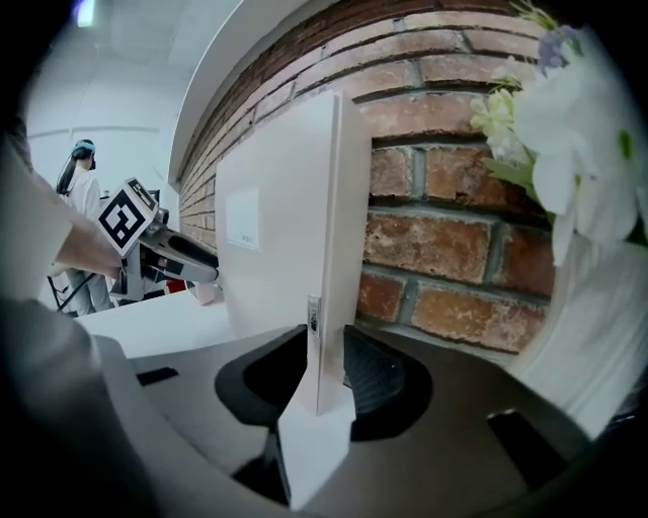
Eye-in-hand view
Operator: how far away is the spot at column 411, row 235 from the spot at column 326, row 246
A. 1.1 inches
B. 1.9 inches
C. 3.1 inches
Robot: C
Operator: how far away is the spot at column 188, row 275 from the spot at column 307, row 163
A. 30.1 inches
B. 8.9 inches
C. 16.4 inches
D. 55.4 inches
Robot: B
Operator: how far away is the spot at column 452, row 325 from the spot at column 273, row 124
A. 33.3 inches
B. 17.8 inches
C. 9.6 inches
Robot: C
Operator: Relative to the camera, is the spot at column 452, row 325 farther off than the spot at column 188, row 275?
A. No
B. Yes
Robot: A
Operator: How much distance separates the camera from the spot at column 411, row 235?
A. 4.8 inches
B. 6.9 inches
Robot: A
